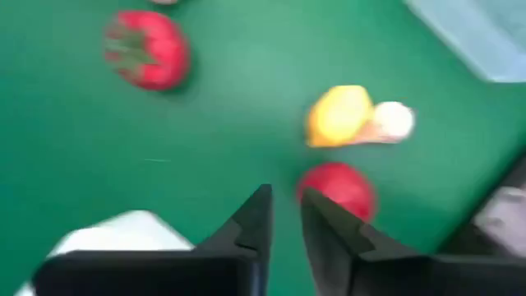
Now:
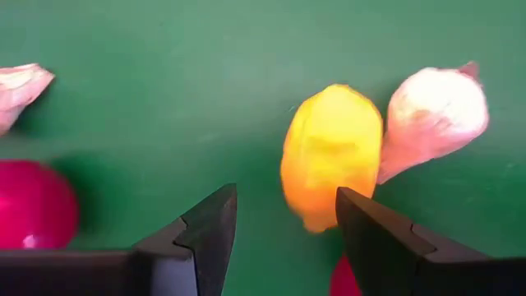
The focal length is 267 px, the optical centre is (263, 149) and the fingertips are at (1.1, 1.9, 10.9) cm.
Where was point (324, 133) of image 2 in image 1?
[344, 104]
